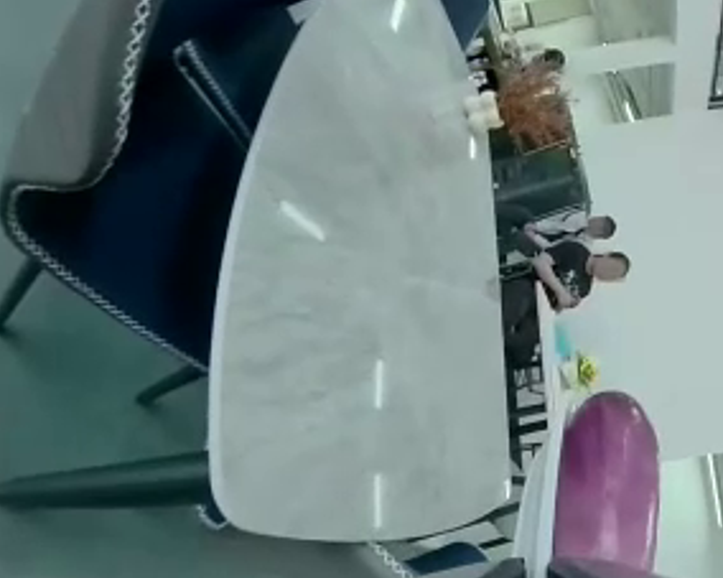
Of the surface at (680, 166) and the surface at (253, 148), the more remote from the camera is the surface at (680, 166).
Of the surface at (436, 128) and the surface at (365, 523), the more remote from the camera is the surface at (436, 128).
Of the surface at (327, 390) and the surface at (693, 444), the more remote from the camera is the surface at (693, 444).
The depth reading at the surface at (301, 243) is 0.362 m.
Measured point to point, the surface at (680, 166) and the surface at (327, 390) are 4.632 m apart.
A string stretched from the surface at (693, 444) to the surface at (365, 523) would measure 3.310 m.
